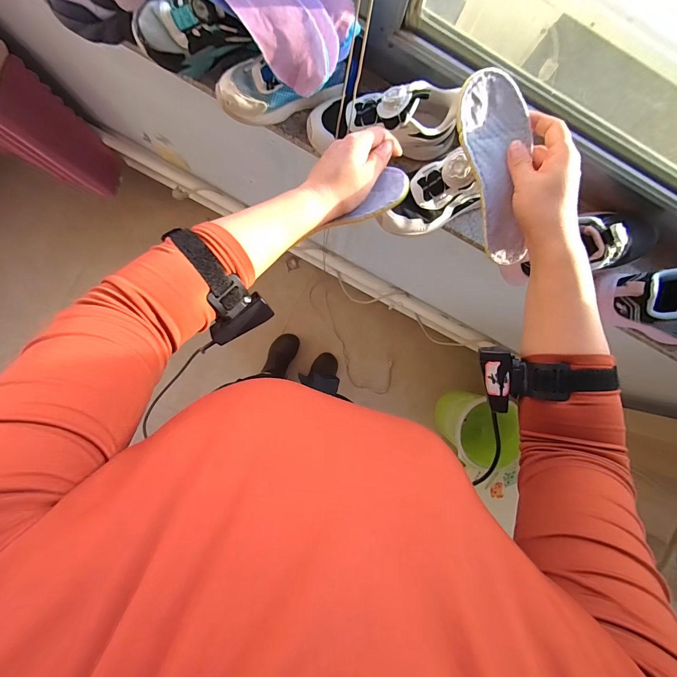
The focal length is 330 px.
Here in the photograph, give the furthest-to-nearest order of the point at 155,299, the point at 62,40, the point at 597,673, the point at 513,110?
1. the point at 62,40
2. the point at 513,110
3. the point at 155,299
4. the point at 597,673

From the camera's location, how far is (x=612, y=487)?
10.46 inches

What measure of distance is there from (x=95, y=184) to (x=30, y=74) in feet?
1.196

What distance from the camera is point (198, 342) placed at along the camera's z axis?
1.248m

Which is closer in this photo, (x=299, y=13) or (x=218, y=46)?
(x=299, y=13)

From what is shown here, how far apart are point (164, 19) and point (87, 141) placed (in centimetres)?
77.8

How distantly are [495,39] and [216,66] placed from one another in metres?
0.519

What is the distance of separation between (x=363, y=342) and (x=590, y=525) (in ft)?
3.629

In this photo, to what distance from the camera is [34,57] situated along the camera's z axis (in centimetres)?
73.4

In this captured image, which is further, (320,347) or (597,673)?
(320,347)

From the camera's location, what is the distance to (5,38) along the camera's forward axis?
0.678 m

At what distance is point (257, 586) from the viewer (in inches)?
5.67

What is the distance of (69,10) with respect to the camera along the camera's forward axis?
1.402 feet

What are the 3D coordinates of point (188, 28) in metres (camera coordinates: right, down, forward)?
(-0.184, -0.381, 0.412)

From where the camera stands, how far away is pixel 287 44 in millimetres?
372

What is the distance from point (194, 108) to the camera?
33.56 inches

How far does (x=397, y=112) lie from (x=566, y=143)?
0.189 meters

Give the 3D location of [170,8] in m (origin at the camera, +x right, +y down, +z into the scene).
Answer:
(-0.201, -0.396, 0.402)

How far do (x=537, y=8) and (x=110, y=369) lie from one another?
2.767ft

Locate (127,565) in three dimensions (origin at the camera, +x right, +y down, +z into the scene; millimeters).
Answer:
(-86, 93, 137)

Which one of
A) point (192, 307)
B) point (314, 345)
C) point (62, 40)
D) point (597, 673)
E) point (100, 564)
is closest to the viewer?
point (100, 564)

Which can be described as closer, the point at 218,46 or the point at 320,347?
the point at 218,46

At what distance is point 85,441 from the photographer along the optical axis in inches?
7.04
